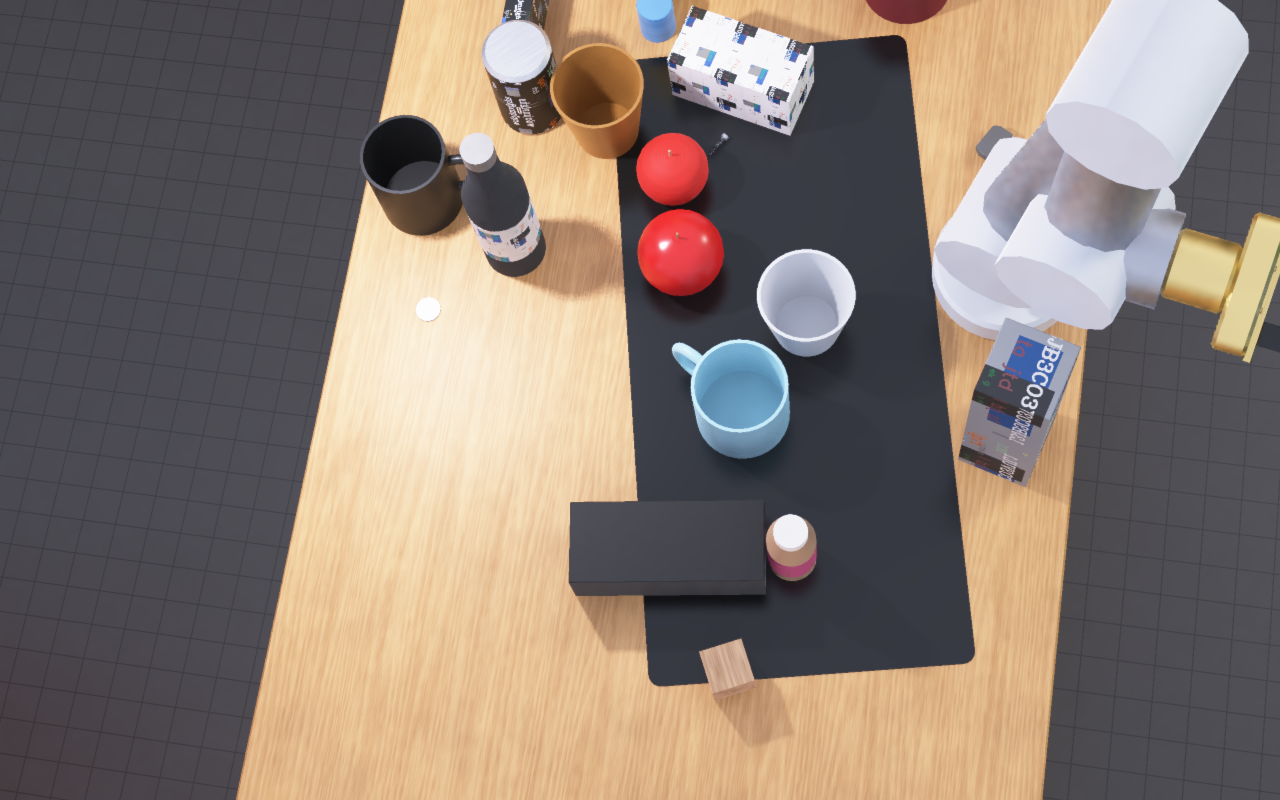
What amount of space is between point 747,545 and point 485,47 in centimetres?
53.2

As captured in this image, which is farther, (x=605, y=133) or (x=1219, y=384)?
(x=1219, y=384)

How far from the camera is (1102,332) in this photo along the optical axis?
258.0 centimetres

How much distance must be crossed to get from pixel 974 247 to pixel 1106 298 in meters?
0.184

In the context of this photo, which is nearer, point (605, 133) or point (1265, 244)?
point (1265, 244)

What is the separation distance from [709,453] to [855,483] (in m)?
0.139

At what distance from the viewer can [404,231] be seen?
196.9 cm

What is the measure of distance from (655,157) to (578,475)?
0.311 m

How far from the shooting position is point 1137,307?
2.586 m

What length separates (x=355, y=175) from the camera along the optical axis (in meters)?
2.740

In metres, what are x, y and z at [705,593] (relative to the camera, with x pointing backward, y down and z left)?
(-1.828, 0.177, -0.060)

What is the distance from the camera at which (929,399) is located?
1873 millimetres

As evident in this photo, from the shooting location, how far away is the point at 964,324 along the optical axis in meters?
1.877

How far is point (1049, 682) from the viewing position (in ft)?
5.855

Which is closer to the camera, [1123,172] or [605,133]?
[1123,172]

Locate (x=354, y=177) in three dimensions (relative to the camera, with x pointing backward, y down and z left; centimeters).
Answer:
(-274.0, -30.4, 39.1)

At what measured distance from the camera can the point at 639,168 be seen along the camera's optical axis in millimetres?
1919
